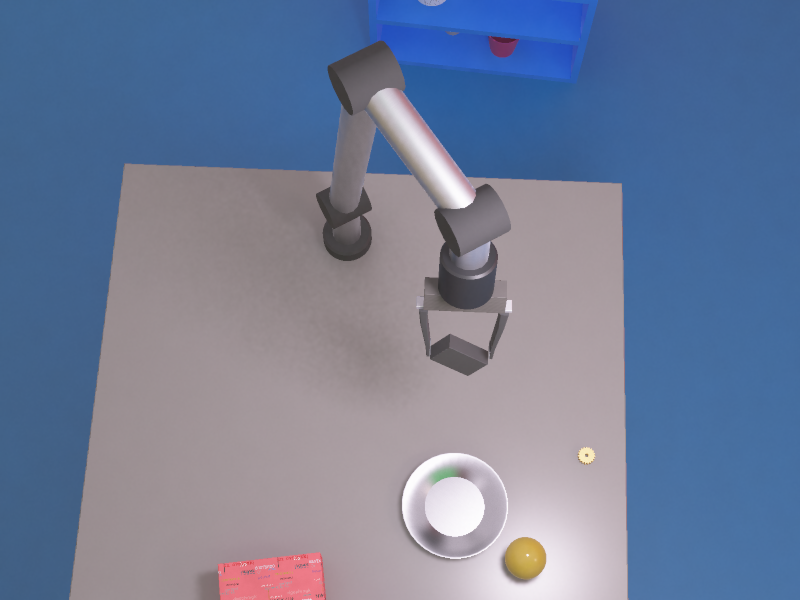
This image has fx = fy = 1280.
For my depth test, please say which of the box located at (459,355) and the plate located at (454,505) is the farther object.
Looks like the plate.
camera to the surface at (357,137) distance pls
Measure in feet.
I'd estimate 5 feet.
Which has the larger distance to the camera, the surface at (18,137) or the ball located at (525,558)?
I'd go with the surface at (18,137).
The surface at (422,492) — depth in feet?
Around 7 feet.
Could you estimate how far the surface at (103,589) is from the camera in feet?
7 feet, roughly.
